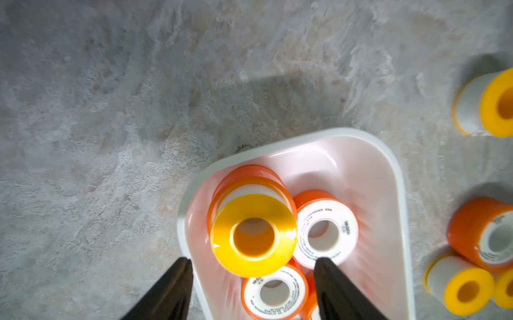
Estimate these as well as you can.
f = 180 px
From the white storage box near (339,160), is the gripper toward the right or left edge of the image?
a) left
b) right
a)
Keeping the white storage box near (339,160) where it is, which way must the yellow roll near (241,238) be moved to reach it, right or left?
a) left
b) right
b)
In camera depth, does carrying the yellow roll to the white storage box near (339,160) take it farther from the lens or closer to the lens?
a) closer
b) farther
b)
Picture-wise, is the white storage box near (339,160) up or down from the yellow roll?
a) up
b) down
a)
